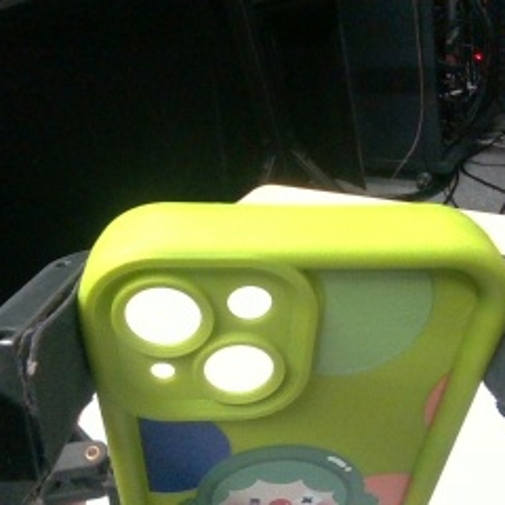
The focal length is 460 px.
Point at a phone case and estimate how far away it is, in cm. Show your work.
Location: (293, 325)
Endpoints: (89, 354), (491, 354)
Size in the image = 491 - 89 = 402 px
True size: about 7.3 cm
Distance from the camera = focal length * true size / size in the image = 460 * 7.3 / 402 = 8.4 cm
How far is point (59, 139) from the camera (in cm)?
109.1
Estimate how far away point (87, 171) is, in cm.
115.9
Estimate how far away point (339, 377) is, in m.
0.085
